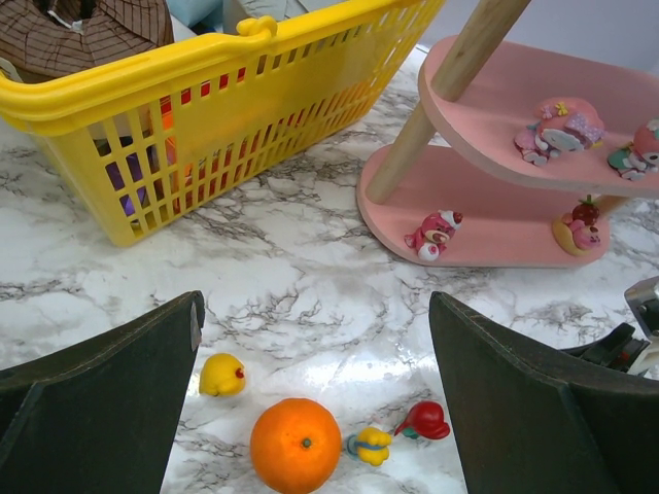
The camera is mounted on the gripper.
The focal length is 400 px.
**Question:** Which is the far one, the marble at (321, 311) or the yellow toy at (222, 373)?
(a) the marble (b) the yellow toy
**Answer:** (a)

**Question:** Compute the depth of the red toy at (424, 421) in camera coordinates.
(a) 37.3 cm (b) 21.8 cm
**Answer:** (a)

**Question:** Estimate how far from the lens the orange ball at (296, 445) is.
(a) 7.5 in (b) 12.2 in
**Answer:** (b)

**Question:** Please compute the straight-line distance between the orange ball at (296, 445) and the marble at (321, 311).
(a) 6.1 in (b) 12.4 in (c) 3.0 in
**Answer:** (a)

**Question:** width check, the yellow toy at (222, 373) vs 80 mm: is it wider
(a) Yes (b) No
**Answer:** (b)

